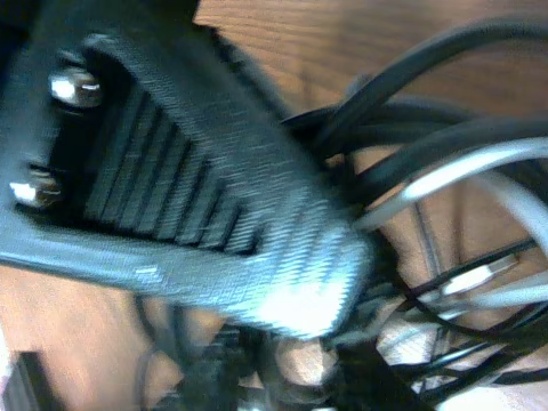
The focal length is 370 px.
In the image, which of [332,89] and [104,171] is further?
[332,89]

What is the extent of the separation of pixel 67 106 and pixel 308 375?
0.677 ft

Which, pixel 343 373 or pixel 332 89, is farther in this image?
pixel 332 89

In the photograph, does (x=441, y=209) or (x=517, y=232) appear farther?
(x=441, y=209)

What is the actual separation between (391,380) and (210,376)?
29mm

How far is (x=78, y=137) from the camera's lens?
67 mm

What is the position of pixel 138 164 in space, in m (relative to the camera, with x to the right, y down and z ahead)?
(-0.023, -0.007, 0.063)

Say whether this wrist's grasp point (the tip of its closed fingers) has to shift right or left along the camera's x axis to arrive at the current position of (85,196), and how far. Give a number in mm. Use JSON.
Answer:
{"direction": "left", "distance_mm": 37}

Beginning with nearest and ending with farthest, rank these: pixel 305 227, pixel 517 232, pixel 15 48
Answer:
pixel 305 227 → pixel 15 48 → pixel 517 232

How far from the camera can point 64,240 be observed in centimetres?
6.6

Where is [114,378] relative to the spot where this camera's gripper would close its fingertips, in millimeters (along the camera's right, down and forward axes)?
(-150, 127, 251)

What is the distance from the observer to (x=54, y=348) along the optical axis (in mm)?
433

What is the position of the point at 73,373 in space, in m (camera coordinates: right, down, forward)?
(-0.211, 0.178, 0.392)

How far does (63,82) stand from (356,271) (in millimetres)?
57

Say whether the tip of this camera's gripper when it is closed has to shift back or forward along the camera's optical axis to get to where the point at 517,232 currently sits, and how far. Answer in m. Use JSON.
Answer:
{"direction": "forward", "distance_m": 0.081}

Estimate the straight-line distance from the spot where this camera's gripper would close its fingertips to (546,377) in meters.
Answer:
0.137

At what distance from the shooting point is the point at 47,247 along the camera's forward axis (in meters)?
0.067

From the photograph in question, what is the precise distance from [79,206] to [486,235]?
18.5 cm

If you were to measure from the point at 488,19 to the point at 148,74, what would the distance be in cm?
22.7

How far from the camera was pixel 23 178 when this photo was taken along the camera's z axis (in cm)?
6.8

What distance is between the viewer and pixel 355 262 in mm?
47

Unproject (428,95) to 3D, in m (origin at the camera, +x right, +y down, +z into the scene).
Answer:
(0.095, -0.068, 0.225)

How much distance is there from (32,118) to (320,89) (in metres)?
0.240

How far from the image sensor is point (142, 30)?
2.36 inches

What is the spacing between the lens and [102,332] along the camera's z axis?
37.9 cm

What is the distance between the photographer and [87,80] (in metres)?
0.063

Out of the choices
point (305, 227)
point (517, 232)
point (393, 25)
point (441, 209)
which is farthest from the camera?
point (393, 25)
